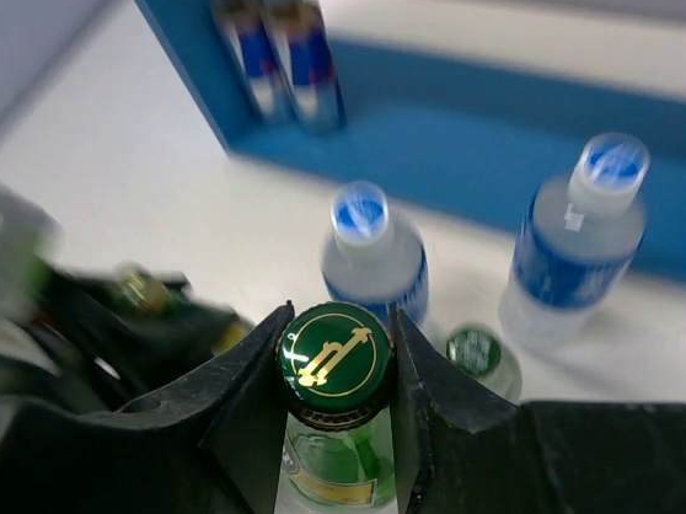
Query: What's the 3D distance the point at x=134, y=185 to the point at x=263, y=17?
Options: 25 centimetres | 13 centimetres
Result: 25 centimetres
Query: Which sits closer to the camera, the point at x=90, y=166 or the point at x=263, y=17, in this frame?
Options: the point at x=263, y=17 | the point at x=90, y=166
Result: the point at x=263, y=17
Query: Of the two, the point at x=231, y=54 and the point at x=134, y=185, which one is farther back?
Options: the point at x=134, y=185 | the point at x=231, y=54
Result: the point at x=134, y=185
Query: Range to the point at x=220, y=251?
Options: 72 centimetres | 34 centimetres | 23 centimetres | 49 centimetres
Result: 49 centimetres
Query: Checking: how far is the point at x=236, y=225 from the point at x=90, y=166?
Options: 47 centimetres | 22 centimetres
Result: 22 centimetres
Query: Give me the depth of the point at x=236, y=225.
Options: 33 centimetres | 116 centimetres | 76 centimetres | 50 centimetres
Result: 50 centimetres
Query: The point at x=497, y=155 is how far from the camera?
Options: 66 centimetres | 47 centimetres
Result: 47 centimetres
